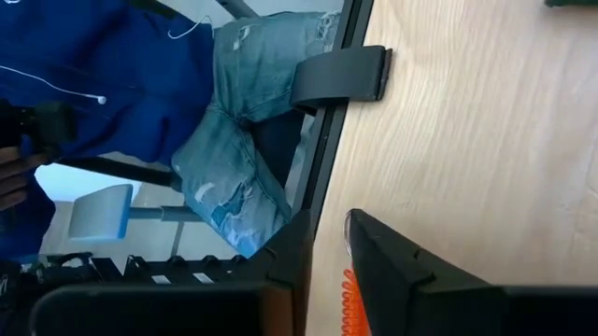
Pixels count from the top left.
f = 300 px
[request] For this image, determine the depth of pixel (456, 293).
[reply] approx. 45 mm
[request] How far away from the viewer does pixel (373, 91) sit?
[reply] approx. 132 mm
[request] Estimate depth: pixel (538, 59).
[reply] approx. 98 mm
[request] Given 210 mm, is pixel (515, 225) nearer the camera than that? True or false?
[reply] true
